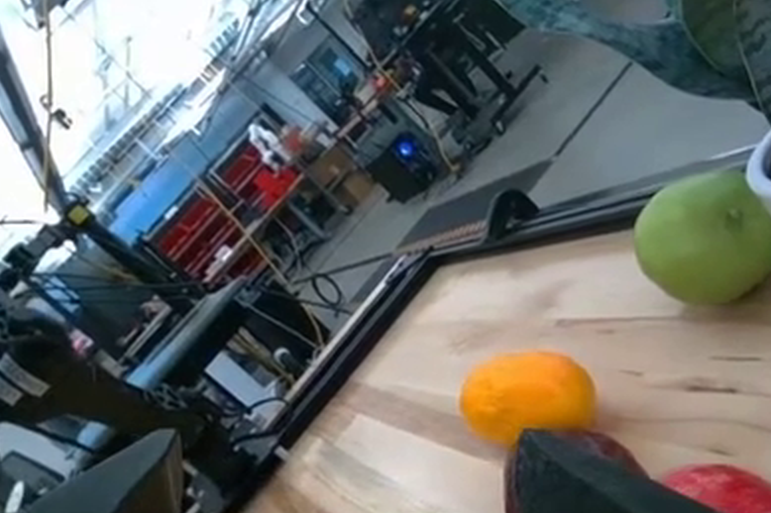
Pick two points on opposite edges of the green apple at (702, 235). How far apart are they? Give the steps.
True size ~ 7.1 cm
Edges: (666, 186), (744, 293)
Size in the image = sqrt((744 - 666)**2 + (293 - 186)**2) = 132 px
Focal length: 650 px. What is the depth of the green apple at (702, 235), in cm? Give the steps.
Depth = focal length * true size / size in the image = 650 * 7.1 / 132 = 35.0 cm
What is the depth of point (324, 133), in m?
5.08
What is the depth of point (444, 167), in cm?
491.9
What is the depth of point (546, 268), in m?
0.58
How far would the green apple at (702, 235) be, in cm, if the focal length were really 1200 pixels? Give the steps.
Depth = focal length * true size / size in the image = 1200 * 7.1 / 132 = 64.5 cm
